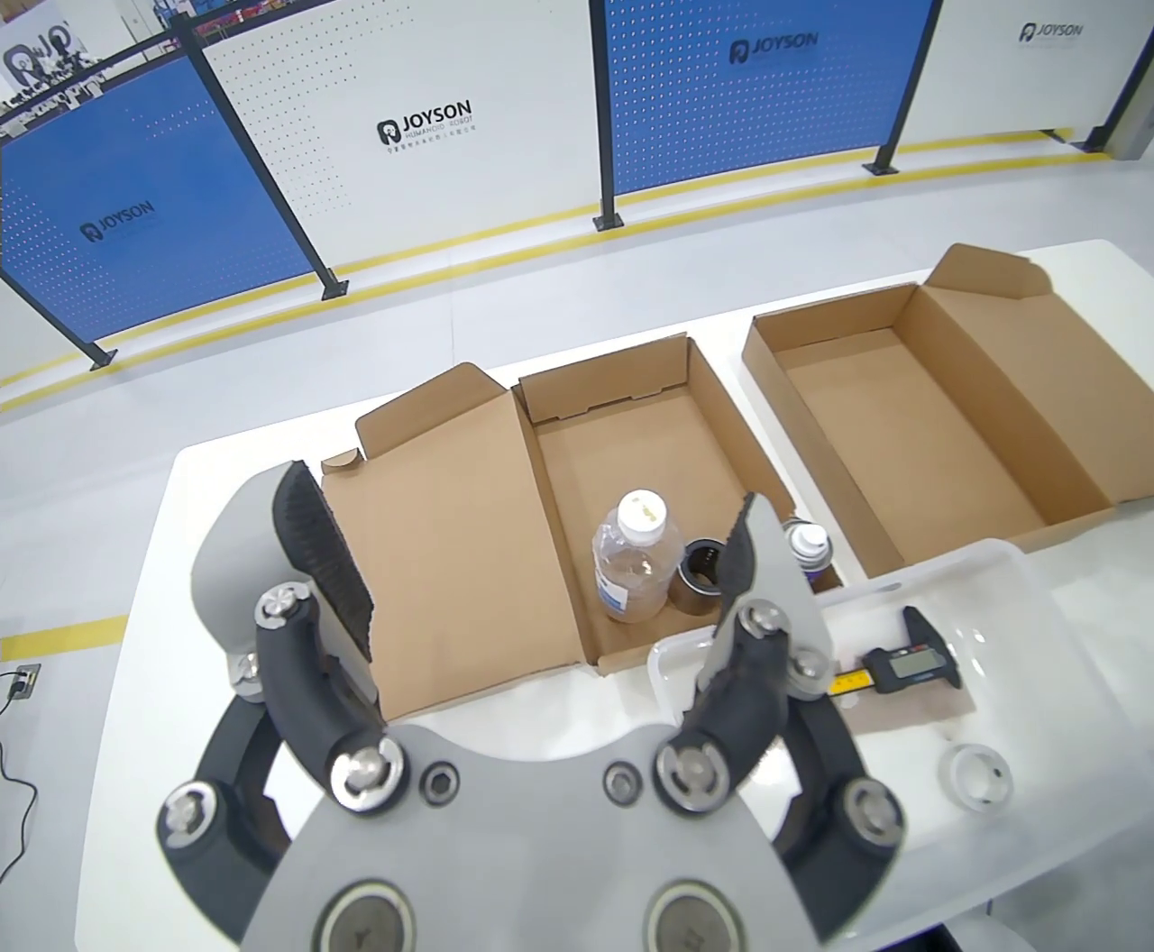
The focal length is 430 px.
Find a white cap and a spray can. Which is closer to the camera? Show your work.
White cap: at (643, 514), depth: about 27.1 cm
Spray can: at (811, 546), depth: about 31.5 cm
Compare the depths: 27.1 < 31.5
Closer to the camera: white cap
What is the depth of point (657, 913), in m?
0.048
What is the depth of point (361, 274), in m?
2.291
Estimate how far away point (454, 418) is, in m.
0.512
